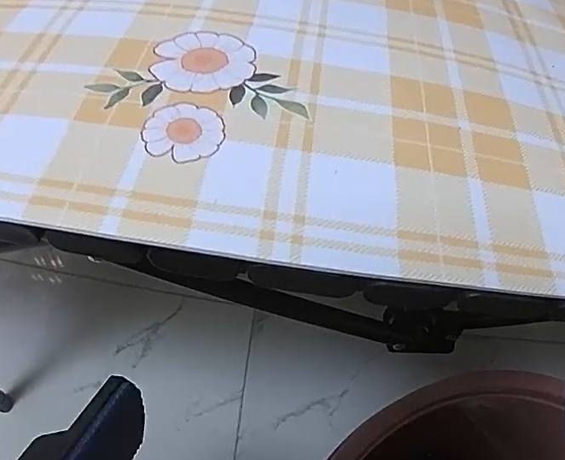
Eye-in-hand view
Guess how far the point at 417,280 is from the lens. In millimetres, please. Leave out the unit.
137
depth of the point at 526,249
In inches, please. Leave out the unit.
6
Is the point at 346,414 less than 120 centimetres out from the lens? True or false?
true
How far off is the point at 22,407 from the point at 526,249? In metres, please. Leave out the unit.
0.61
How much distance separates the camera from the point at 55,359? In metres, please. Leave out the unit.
0.61
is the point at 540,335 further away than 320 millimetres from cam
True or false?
true
